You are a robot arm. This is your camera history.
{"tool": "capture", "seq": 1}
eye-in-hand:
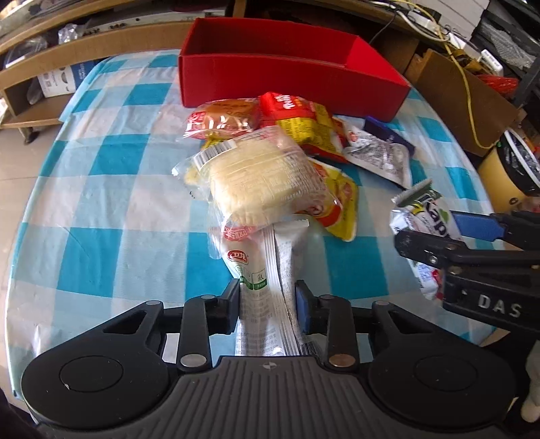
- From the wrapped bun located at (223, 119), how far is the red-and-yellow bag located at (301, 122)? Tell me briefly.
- Straight line: 7.1 cm.
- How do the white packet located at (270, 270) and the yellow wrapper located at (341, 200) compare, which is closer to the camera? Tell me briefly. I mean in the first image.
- The white packet, I think.
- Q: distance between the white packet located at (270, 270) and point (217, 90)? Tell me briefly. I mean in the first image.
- 21.1 cm
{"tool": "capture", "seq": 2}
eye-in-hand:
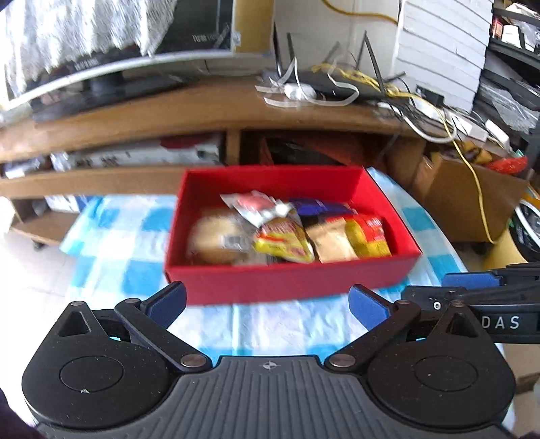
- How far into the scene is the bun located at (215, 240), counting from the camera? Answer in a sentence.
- It's roughly 27.7 cm from the lens.
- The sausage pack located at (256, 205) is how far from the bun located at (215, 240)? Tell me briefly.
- roughly 7.7 cm
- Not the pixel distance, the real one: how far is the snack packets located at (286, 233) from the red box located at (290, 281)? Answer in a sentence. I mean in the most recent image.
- The distance is about 6.6 cm.
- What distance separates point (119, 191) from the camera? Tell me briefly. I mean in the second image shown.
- Around 40.4 cm.
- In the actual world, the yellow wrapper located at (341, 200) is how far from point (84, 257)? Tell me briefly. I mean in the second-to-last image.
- About 22.5 cm apart.
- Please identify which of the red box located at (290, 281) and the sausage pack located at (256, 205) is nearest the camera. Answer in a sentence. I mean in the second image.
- That would be the red box.
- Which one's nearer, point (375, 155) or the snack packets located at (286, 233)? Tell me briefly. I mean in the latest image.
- The snack packets located at (286, 233), it seems.
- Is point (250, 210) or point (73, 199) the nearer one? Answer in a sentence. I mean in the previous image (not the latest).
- Point (250, 210) is closer to the camera.
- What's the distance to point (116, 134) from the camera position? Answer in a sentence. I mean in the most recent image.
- Its depth is about 31.9 cm.
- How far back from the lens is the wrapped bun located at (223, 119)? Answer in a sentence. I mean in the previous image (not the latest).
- The camera is 20.3 cm from the wrapped bun located at (223, 119).
